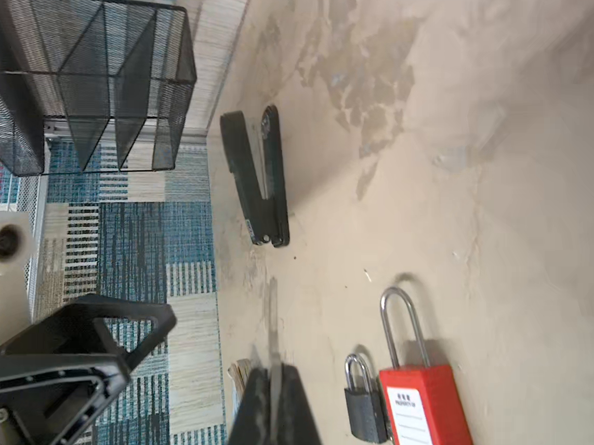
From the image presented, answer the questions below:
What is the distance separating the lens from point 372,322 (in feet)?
0.85

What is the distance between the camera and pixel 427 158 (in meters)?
0.20

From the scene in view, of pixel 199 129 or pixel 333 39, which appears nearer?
pixel 333 39

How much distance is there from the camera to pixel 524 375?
162 mm

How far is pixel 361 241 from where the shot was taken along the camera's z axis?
265 millimetres

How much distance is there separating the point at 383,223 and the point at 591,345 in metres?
0.12

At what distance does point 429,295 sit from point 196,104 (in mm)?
709

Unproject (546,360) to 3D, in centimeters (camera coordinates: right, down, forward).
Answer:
(10.0, 5.1, 15.4)

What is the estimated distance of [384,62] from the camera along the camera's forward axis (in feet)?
0.76

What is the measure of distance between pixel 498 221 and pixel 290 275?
24.9cm

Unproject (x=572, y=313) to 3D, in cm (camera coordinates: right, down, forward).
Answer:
(10.4, 3.1, 14.4)

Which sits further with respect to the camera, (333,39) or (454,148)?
(333,39)

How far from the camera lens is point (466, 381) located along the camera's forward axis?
190 mm

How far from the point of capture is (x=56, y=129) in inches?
28.15

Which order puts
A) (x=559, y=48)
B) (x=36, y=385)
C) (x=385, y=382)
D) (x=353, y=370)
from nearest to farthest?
(x=559, y=48)
(x=36, y=385)
(x=385, y=382)
(x=353, y=370)

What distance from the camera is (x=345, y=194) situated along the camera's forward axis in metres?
0.28

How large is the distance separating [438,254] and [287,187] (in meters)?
0.21

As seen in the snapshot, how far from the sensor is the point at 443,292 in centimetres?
19.9

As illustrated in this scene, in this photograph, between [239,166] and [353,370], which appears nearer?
[353,370]

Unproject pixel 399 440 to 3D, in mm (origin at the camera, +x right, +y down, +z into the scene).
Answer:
(55, 111, 208)

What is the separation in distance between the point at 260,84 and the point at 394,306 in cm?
32.8

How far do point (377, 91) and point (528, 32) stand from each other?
9.9 centimetres

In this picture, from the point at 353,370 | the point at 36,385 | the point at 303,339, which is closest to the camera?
the point at 36,385
